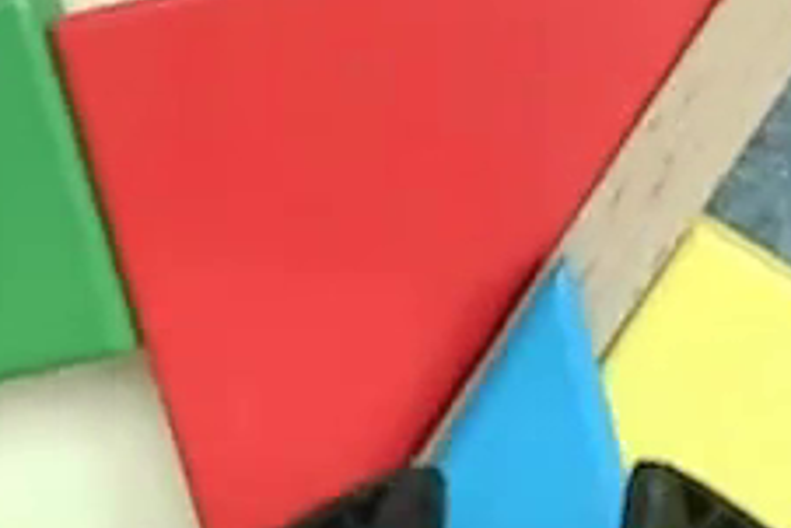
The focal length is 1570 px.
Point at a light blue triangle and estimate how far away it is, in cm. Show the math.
Location: (533, 463)
Edge pixels: (439, 464), (621, 457)
Size in the image = √((621 − 439)² + (464 − 457)²) = 182 px
Physical size ≈ 1.7 cm
Distance from the camera = focal length × physical size / size in the image = 1570 × 1.7 / 182 = 14.7 cm
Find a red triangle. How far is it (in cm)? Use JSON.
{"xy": [348, 145], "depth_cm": 14.2}
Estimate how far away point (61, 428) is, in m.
0.158
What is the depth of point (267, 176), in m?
0.143
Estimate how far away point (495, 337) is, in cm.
14.7
